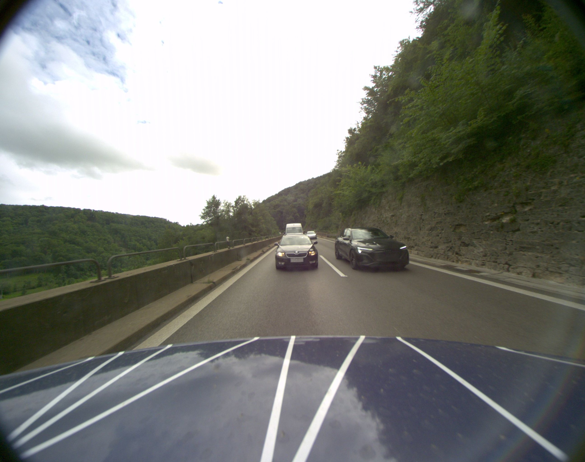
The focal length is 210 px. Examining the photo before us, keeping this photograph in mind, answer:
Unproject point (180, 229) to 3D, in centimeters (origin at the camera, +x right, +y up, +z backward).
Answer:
(-4031, 118, -7304)

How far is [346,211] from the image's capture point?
26592mm

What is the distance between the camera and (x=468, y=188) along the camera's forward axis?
7.93 meters

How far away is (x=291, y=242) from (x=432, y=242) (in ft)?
22.2

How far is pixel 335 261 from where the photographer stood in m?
10.9

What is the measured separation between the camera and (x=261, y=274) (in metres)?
8.26

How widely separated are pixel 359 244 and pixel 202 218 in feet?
246

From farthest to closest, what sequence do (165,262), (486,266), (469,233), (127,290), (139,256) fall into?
(165,262)
(139,256)
(469,233)
(486,266)
(127,290)

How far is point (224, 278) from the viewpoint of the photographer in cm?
709

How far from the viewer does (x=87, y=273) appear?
3.33 m

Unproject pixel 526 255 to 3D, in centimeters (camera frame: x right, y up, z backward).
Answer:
(639, -62, -564)

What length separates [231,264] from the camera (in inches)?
392

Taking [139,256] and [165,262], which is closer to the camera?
[139,256]

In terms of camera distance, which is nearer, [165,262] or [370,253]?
[370,253]

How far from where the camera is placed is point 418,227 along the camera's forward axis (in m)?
10.9

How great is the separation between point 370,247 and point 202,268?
6.67m

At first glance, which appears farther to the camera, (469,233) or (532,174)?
(469,233)

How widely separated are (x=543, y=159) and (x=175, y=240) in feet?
270

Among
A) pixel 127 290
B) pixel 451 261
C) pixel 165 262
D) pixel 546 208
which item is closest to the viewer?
pixel 127 290

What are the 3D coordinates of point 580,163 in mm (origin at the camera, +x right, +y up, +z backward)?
(6903, 1679, -4944)

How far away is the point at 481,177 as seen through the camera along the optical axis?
25.0 feet

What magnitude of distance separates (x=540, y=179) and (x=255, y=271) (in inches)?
382

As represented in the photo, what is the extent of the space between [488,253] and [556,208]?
2.01 metres
